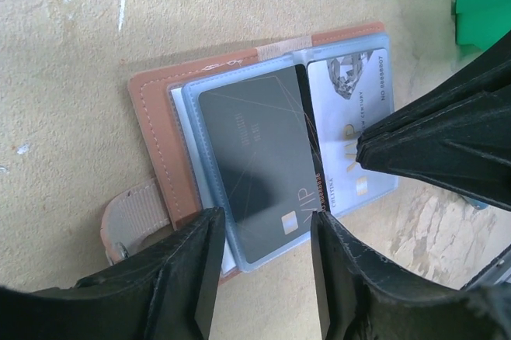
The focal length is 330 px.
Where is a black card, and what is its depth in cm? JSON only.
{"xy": [252, 109], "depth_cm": 14.8}
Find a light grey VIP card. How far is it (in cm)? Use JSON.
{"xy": [349, 78], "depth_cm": 17.5}
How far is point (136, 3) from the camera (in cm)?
12.4
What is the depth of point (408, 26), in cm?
24.0
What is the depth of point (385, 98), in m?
0.189
